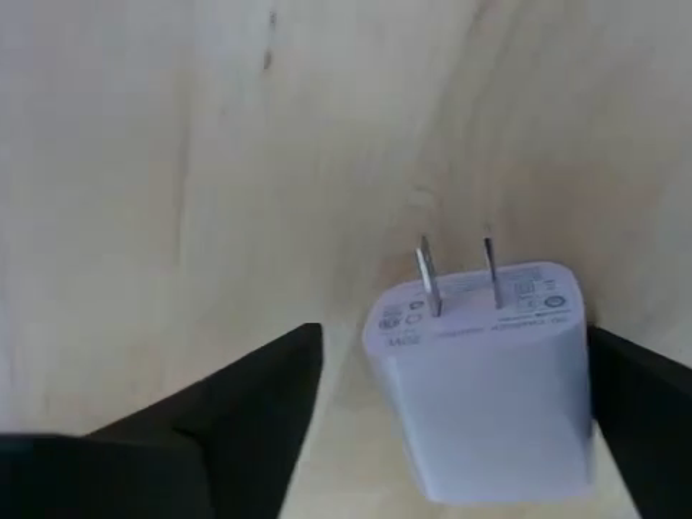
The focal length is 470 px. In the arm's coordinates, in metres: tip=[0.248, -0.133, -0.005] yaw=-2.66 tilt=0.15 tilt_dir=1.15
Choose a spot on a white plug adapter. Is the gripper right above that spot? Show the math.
White plug adapter: at (480, 366)
Going straight down, the gripper lands at: (449, 345)
Gap right in the picture ~ 0.006 m
Gap up in the picture ~ 0.011 m, ignoring height (the point only appears below the landing spot because of the viewpoint)
Picture right, in the arm's axes = (cos(yaw), sin(yaw)) = (cos(-2.66), sin(-2.66)) = (-0.886, -0.463)
Picture up, in the arm's axes = (-sin(yaw), cos(yaw)) = (0.463, -0.886)
Move = gap right * picture right + gap up * picture up = 0.006 * (-0.886, -0.463) + 0.011 * (0.463, -0.886) = (0.000, -0.013) m
Goal = tip + move = (0.248, -0.133) + (0.000, -0.013) = (0.248, -0.146) m
Distance to move = sqrt(0.000**2 + (-0.013)**2) = 0.013 m
Lined up (within 0.02 m)? 0.013 < 0.02, so yes
